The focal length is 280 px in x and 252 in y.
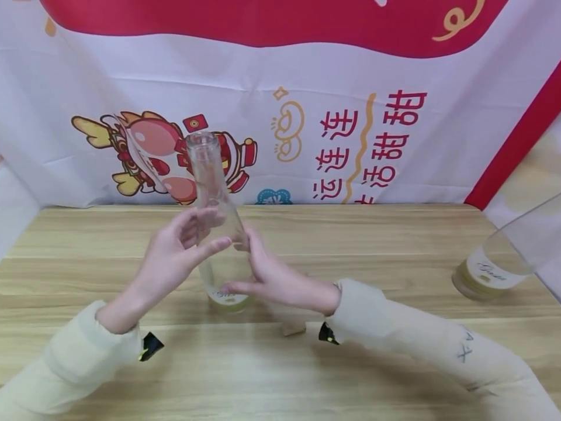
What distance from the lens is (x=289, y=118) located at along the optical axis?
0.525 m

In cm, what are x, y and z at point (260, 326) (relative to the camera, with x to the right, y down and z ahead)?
(-3.2, 20.5, 44.8)

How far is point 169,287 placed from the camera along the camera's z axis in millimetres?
279

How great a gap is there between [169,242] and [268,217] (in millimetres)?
350

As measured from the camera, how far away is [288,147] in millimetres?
573

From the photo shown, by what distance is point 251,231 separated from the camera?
0.364 meters

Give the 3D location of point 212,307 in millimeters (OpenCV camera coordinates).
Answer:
(-114, 178, 463)

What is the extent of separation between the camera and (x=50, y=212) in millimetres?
603

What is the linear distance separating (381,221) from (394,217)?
4.1 centimetres

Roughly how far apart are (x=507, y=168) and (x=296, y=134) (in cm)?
45.3

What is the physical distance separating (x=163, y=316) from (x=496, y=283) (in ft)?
1.748

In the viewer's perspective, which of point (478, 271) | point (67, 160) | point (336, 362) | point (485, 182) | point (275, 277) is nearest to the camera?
point (275, 277)

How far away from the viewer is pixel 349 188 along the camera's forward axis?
655 millimetres

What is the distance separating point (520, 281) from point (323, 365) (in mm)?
334

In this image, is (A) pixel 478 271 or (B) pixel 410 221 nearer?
(A) pixel 478 271

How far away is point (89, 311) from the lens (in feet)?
0.895

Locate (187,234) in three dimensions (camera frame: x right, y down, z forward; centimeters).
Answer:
(-11.1, 3.2, 33.3)

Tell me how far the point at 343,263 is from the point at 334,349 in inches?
6.73

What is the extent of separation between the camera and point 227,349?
417mm

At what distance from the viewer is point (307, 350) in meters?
0.426

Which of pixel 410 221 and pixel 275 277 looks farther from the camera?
pixel 410 221

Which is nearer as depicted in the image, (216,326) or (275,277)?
(275,277)

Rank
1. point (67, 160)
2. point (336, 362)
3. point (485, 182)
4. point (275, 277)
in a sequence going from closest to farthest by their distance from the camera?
point (275, 277) → point (336, 362) → point (67, 160) → point (485, 182)
